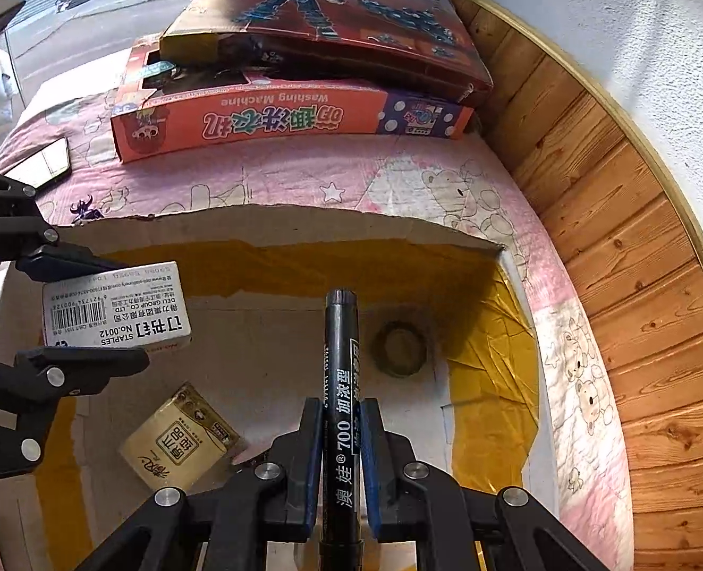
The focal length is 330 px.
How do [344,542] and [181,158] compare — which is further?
[181,158]

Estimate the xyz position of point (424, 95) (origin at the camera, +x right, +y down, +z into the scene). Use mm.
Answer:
(101, -263, 390)

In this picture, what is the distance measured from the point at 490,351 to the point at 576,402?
241 millimetres

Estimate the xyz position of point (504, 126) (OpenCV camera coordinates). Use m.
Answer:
(0.263, -0.282, 0.476)

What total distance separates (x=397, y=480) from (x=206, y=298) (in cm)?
20.7

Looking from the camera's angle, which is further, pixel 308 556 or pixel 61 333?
pixel 308 556

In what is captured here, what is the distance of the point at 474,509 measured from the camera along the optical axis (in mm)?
62

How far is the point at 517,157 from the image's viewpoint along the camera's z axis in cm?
47.5

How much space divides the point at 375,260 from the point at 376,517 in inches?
6.75

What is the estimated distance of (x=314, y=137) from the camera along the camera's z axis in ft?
1.226

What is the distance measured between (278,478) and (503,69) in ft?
2.072

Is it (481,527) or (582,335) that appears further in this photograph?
(582,335)

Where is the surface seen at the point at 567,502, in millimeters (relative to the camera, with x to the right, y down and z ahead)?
(265, 247, 261)

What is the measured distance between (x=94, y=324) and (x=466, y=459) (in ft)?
0.881

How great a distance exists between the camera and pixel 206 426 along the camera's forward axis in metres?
0.183

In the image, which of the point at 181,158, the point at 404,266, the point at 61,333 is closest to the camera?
the point at 61,333

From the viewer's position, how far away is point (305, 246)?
7.77 inches

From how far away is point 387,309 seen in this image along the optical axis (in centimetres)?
27.9

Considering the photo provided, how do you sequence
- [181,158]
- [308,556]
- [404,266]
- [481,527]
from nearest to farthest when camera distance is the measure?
[481,527]
[308,556]
[404,266]
[181,158]

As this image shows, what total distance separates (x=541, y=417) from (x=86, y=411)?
318 millimetres

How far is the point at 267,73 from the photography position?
0.339 meters

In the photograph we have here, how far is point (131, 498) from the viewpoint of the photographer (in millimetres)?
160

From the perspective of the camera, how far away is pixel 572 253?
1.387 feet
